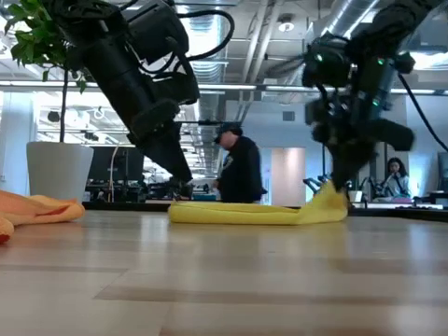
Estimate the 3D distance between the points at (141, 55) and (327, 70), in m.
0.275
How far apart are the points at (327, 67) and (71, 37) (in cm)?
36.3
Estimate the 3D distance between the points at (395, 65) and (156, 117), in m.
0.355
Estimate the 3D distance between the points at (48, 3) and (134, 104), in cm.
16.0
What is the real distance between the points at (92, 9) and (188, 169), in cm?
22.5
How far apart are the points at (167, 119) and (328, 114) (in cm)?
23.2
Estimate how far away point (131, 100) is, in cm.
37.9
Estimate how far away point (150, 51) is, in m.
0.389
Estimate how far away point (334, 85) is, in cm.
47.5
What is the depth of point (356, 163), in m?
0.450
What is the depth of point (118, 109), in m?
0.390
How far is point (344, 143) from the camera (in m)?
0.427
